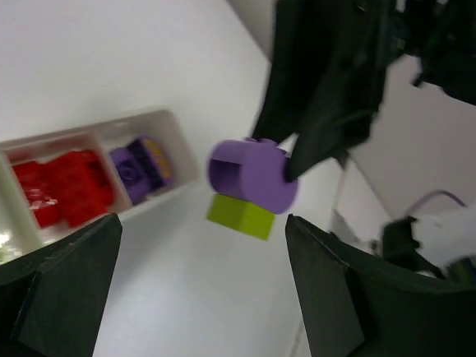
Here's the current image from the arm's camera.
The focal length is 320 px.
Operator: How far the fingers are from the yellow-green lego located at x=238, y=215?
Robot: 46mm from the fingertips.
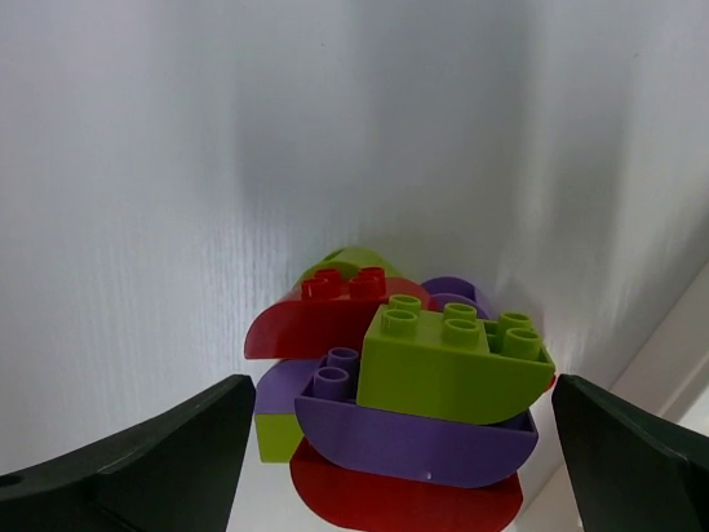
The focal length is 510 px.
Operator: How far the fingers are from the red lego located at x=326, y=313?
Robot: 34mm from the fingertips.
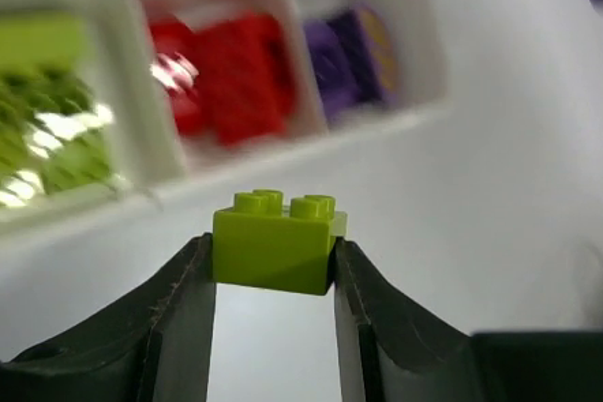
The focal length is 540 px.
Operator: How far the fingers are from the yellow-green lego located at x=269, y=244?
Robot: 11mm from the fingertips.
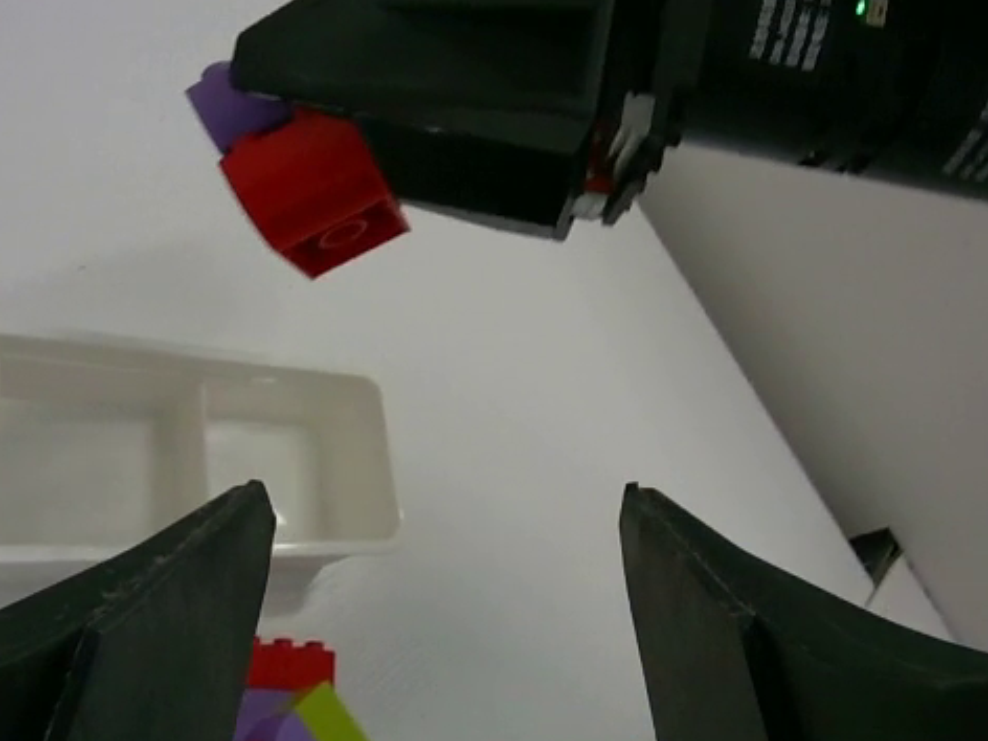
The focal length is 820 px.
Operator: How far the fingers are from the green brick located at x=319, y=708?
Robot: 228mm from the fingertips.
